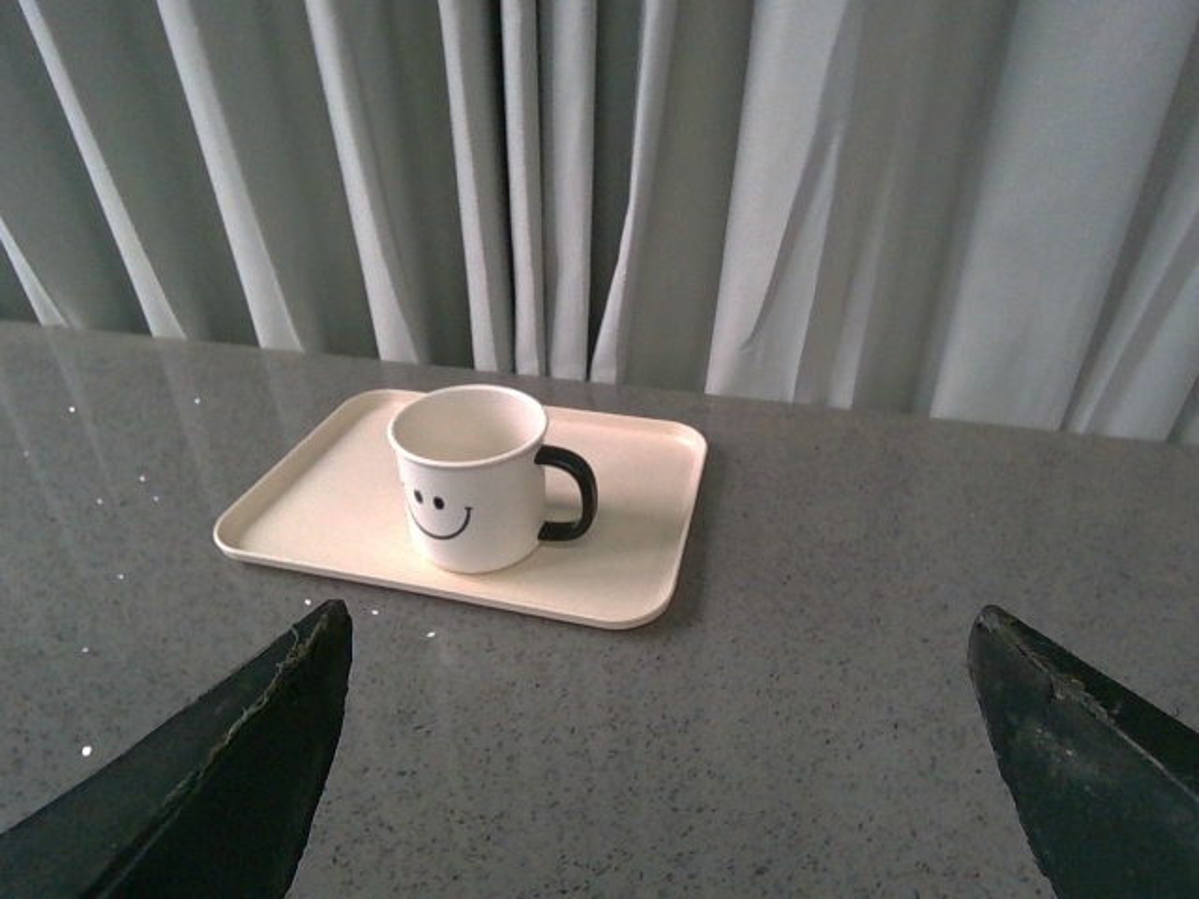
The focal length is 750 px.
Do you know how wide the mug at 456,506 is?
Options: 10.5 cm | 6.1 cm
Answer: 10.5 cm
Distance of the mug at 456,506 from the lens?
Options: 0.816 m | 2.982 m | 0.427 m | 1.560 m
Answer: 0.427 m
